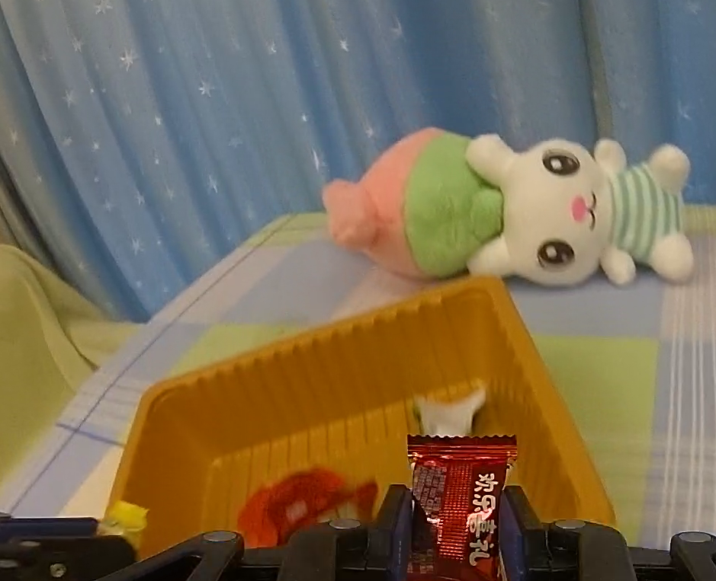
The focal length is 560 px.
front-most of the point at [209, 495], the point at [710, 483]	The point at [710, 483].
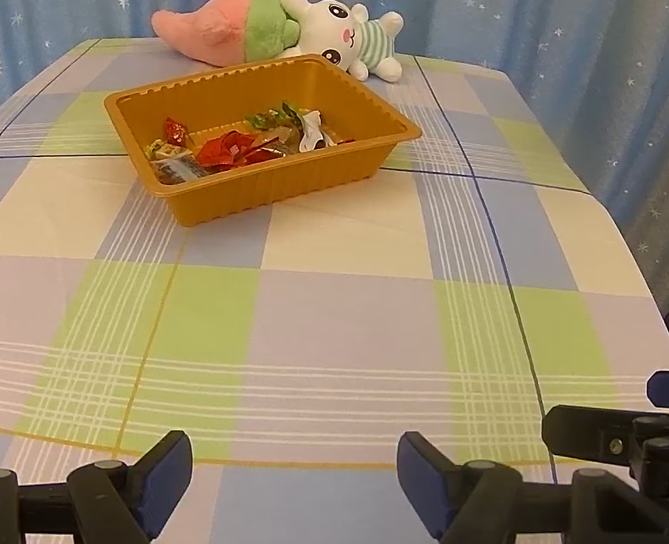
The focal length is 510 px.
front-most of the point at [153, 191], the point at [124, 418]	The point at [124, 418].
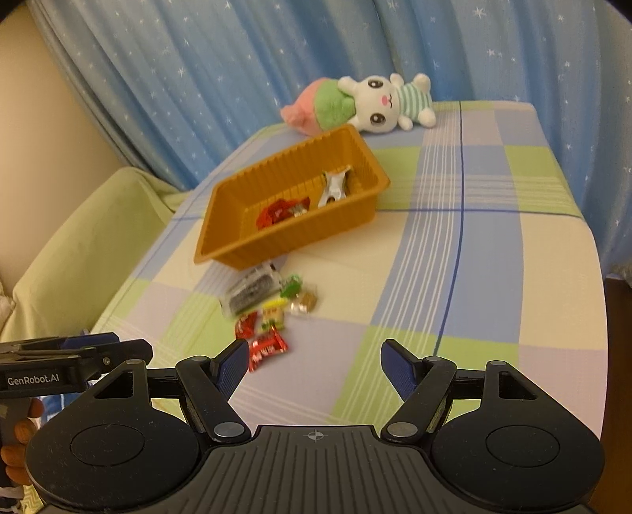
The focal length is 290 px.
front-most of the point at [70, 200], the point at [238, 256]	The point at [238, 256].
